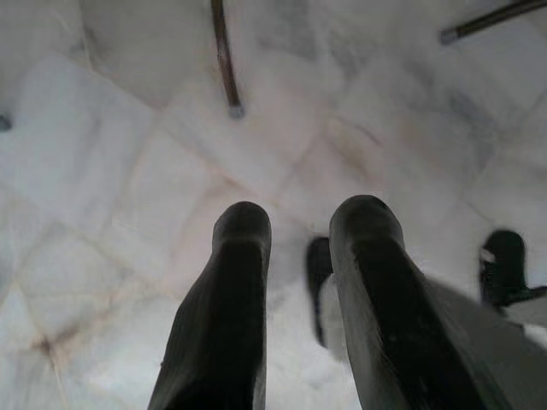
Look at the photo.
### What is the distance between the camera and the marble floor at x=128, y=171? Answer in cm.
Estimated at 62.5 cm.

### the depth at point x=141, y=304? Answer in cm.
Point x=141, y=304 sits about 62.5 cm away.

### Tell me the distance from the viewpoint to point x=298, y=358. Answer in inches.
That's 24.1 in.

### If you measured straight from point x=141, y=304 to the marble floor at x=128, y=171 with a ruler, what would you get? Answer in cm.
Just about 24.4 cm.

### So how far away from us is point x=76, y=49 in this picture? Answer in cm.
Approximately 63.0 cm.

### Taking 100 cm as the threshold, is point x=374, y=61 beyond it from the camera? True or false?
false

